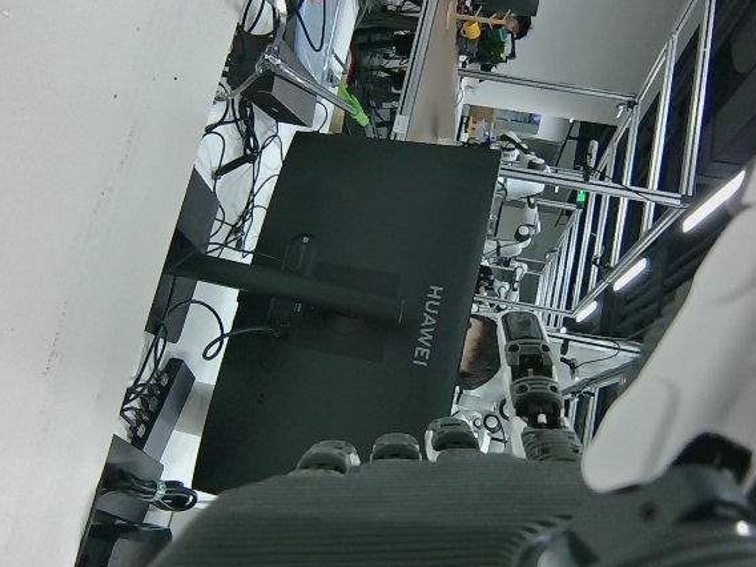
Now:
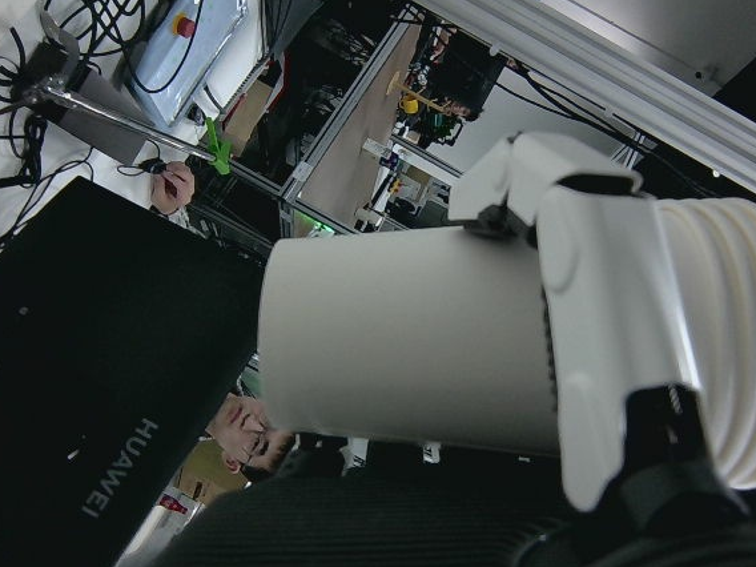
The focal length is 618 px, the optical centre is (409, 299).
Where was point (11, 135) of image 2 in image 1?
[235, 118]
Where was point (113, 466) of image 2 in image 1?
[423, 326]
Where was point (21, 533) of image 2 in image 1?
[376, 390]
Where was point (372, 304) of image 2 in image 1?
out of view
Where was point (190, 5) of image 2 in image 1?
out of view
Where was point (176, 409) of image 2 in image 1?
[450, 272]
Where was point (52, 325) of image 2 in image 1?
[331, 242]
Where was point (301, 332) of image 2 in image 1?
out of view
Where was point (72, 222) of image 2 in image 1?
[310, 165]
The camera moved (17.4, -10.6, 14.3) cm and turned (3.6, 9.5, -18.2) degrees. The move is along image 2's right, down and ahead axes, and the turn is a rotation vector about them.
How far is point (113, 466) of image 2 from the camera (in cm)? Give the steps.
In image 1: (423, 326)
Lens distortion: small
Corrected for the turn = (423, 326) rotated by (-3.6, -9.5, 18.2) degrees = (306, 352)
Shift in x = 306 - 113 = 193 px
Pixels from centre = 306 - 409 = -103 px
Depth = (focal length * move right - pixels from centre * move ahead) / shift = (618 * 17.4 - (-103) * 14.3) / 193 = (10753.2 - (-1472.9)) / 193 = 12226.1 / 193 = 63.3 cm
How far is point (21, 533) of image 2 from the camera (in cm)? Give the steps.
In image 1: (376, 390)
Lens distortion: small
Corrected for the turn = (376, 390) rotated by (-3.6, -9.5, 18.2) degrees = (238, 400)
Shift in x = 238 - 21 = 217 px
Pixels from centre = 238 - 409 = -171 px
Depth = (focal length * move right - pixels from centre * move ahead) / shift = (618 * 17.4 - (-171) * 14.3) / 217 = (10753.2 - (-2445.3)) / 217 = 13198.5 / 217 = 60.8 cm
